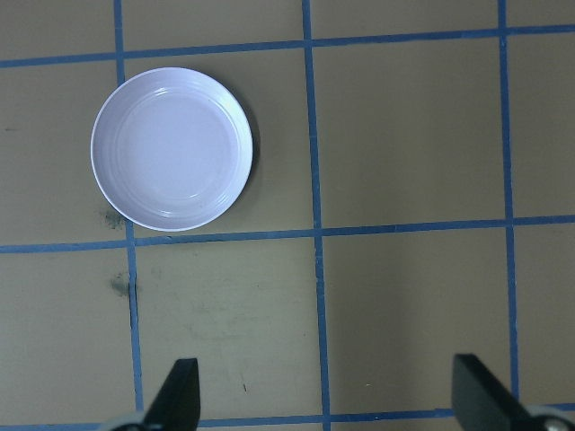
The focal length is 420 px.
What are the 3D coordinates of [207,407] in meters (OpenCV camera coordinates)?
(-0.109, 0.250, 0.533)

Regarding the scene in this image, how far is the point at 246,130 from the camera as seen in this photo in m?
0.514

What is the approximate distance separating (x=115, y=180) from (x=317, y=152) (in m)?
0.256

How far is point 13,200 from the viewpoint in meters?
0.536

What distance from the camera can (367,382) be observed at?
52.8cm

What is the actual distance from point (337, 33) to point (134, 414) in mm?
549

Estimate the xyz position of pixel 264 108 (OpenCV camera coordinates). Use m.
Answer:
(-0.035, -0.133, 0.527)

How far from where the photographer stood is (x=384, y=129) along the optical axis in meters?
0.524

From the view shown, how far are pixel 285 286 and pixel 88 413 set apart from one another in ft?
1.001

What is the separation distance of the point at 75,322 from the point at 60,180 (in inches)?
7.26

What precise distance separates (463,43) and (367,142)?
0.172 metres

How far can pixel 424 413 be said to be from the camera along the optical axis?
20.74 inches

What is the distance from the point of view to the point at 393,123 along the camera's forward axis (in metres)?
0.523

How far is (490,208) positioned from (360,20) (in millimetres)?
289

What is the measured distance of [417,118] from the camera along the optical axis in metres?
0.522

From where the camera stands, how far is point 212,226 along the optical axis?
0.530m

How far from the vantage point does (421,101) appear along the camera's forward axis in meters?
0.522

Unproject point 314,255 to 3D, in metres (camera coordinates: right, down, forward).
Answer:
(0.028, 0.054, 0.528)
